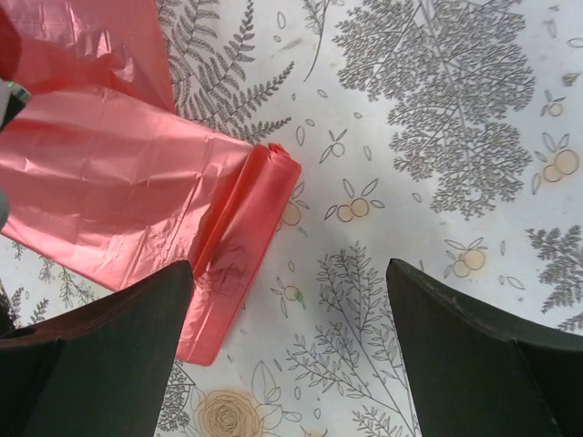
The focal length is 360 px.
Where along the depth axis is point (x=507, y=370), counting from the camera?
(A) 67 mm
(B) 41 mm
A
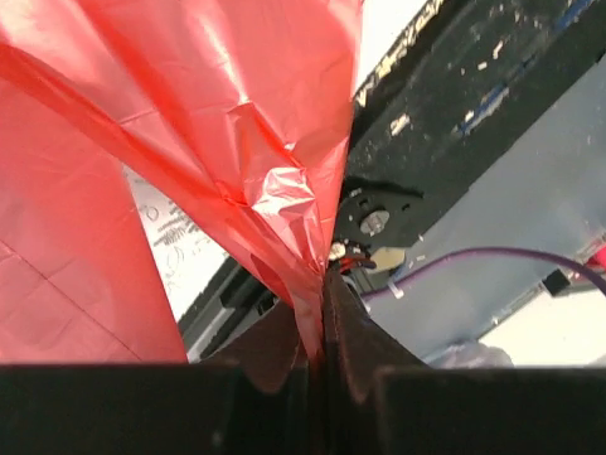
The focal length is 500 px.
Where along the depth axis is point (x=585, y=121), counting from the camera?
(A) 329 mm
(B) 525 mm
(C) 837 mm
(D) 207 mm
A
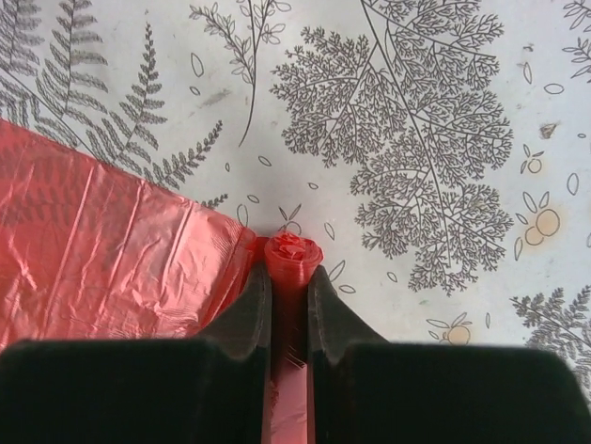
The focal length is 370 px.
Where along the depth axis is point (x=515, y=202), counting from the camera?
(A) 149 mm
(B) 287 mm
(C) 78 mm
A
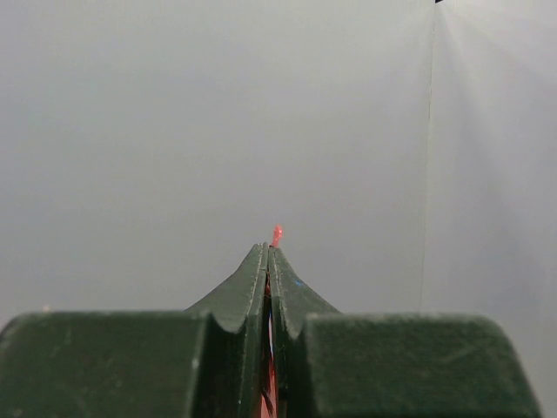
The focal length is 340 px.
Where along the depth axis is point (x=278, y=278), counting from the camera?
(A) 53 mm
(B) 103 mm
B
